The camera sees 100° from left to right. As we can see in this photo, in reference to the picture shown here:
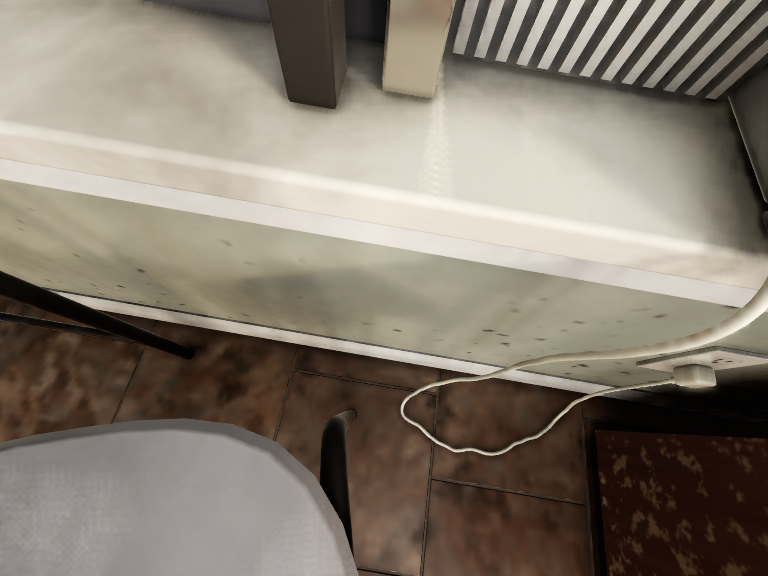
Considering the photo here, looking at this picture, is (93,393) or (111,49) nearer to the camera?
(111,49)

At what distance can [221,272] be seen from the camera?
0.395m

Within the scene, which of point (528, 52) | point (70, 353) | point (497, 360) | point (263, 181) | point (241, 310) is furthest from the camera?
point (70, 353)

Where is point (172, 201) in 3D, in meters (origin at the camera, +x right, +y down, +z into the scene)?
(-0.153, -0.062, 0.234)

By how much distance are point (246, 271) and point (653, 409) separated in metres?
0.848

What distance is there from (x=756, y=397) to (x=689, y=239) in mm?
660

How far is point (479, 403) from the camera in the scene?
2.208 feet

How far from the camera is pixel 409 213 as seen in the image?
0.160m

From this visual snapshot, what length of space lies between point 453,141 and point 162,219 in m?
0.268

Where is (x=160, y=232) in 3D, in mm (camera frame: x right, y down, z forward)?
(-219, -54, 318)

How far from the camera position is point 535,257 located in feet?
0.745

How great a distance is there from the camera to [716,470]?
0.416 m

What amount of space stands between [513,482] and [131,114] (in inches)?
29.57

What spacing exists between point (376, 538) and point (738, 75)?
0.716m

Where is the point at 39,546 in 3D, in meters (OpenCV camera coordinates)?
(-0.199, 0.149, 0.188)

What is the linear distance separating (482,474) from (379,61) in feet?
2.246

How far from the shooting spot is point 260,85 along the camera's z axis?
169mm

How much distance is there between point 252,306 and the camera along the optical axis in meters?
0.517

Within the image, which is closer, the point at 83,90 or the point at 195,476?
the point at 83,90

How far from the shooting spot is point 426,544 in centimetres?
57.7

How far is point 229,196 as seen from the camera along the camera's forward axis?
0.560 feet

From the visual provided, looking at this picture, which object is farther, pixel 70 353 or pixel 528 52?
pixel 70 353

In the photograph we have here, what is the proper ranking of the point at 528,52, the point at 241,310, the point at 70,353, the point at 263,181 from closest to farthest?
the point at 263,181 < the point at 528,52 < the point at 241,310 < the point at 70,353
